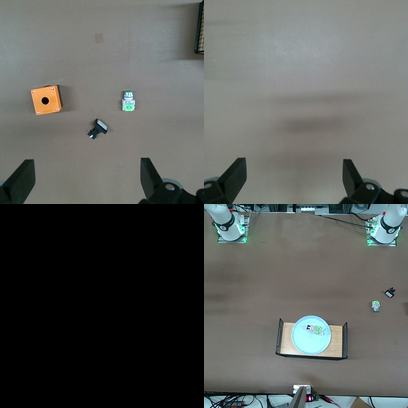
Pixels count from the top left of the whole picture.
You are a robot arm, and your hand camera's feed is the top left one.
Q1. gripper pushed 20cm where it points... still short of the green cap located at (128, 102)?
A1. Yes.

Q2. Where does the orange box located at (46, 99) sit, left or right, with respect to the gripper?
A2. left

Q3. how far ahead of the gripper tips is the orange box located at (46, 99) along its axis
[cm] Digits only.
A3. 37.2

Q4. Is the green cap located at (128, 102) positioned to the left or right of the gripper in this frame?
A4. right

